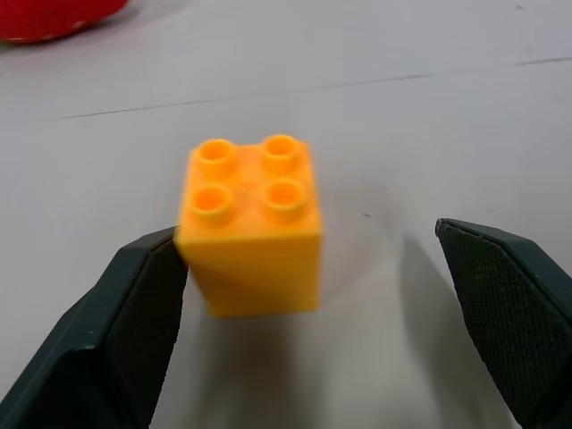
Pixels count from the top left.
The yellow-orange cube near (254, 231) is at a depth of 76 millimetres.
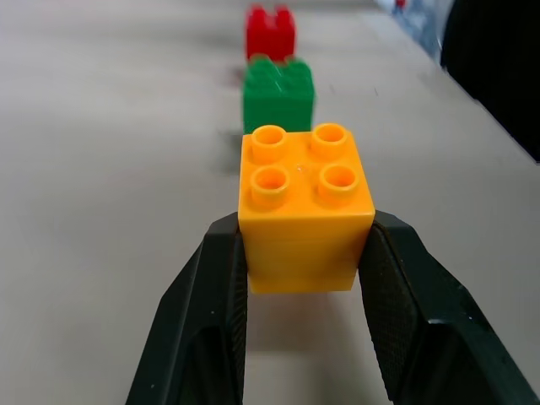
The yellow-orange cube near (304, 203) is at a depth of 81 millimetres.
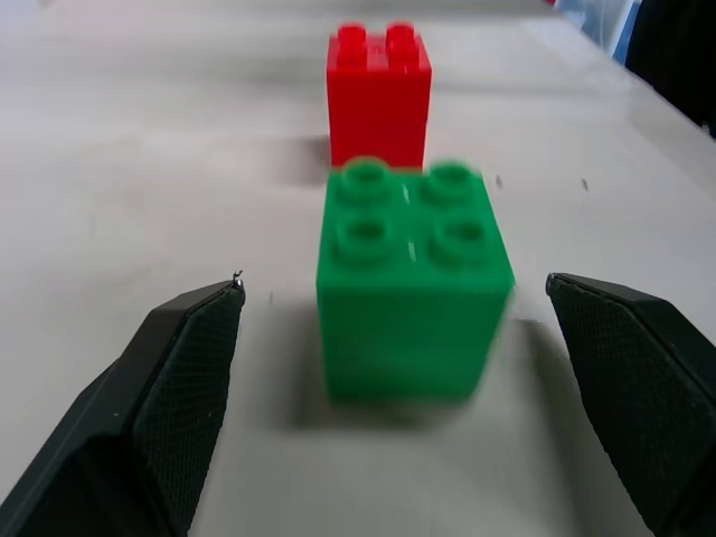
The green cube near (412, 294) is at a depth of 71 millimetres.
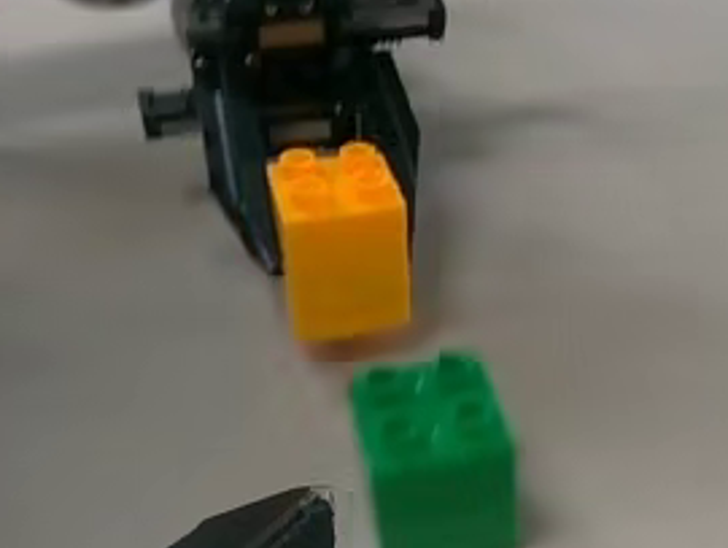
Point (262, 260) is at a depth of 309 millimetres.
